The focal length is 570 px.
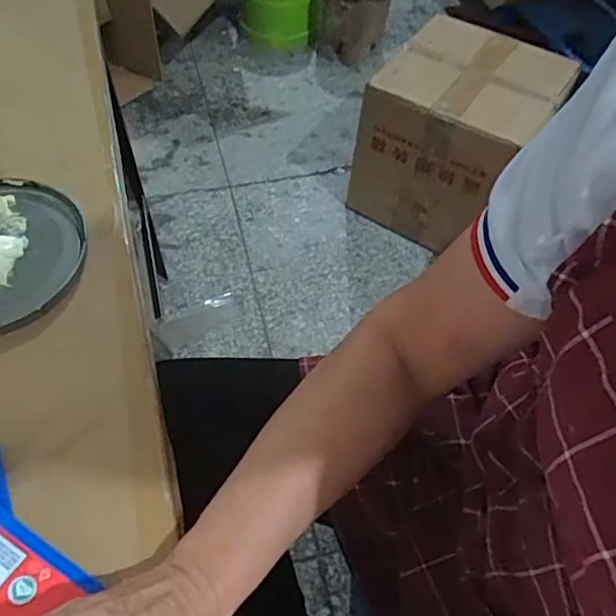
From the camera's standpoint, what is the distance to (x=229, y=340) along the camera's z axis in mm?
1289

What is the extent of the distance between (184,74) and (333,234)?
0.88 m

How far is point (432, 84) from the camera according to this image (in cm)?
124.8

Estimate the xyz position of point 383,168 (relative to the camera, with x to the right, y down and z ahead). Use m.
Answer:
(0.181, -0.341, 1.405)

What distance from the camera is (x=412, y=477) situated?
0.45 metres

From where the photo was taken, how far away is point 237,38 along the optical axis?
2.12m

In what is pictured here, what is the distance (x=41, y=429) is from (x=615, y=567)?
0.35m

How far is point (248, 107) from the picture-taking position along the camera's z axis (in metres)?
1.85

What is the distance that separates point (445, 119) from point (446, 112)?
2.8 centimetres

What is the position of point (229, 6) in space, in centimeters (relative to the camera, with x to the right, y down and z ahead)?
(-29.3, -112.5, 208.4)

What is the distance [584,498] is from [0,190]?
51.7cm

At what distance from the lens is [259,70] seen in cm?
201.3

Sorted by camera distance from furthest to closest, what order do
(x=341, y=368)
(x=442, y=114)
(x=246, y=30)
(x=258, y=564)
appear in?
1. (x=246, y=30)
2. (x=442, y=114)
3. (x=341, y=368)
4. (x=258, y=564)

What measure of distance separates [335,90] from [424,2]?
70.4 centimetres

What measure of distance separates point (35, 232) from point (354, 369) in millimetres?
317

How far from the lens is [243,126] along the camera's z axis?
180.2cm

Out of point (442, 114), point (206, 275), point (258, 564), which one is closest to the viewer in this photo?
point (258, 564)

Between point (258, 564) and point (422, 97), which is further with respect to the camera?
point (422, 97)

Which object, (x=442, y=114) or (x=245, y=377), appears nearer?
(x=245, y=377)

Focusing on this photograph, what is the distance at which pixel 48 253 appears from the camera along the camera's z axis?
484 mm

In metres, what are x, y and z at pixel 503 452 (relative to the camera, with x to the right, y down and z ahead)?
(0.129, 0.095, 0.393)

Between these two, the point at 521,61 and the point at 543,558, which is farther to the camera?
the point at 521,61

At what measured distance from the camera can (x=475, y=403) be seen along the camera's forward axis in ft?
1.55
